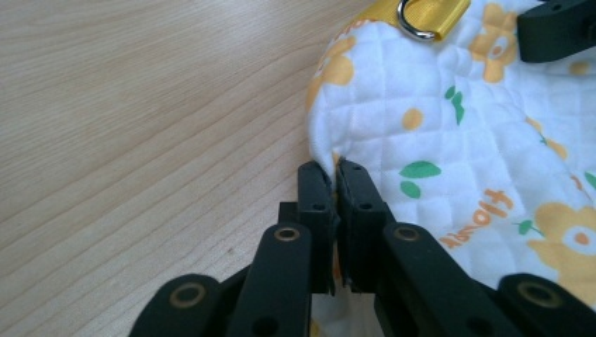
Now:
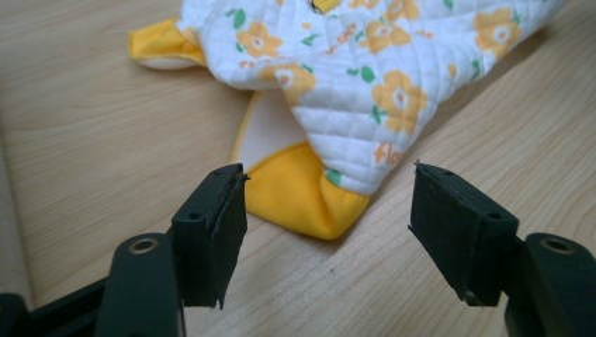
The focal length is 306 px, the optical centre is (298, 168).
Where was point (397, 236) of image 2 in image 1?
hidden
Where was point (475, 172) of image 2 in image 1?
hidden
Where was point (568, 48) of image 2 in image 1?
hidden
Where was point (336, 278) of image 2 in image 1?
[234, 258]
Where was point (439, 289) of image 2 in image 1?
hidden
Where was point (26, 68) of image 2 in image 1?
out of view
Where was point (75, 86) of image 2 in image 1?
out of view
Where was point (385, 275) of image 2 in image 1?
hidden
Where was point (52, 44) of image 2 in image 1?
out of view
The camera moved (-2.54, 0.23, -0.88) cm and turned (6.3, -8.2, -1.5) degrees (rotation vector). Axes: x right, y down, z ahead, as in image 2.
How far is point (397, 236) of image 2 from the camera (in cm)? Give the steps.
In image 1: hidden, so can't triangulate
Depth ≈ 13.9 cm
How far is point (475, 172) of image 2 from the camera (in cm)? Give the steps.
In image 1: hidden, so can't triangulate
Depth ≈ 15.6 cm
